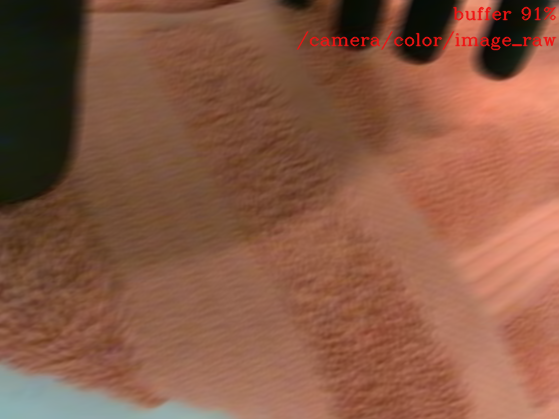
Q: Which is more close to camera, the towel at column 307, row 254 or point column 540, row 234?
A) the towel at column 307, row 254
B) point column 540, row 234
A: A
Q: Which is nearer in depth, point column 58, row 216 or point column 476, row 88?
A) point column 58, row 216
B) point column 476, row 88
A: A
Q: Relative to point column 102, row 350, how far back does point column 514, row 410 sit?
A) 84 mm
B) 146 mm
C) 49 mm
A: C
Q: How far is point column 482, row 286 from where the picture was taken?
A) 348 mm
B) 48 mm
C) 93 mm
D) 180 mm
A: D
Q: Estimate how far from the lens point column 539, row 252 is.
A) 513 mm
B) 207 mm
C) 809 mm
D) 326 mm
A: B
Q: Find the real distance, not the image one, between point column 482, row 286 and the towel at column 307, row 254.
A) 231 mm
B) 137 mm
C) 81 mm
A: C
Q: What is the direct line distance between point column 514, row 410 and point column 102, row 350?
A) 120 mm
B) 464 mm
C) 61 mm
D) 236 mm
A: A
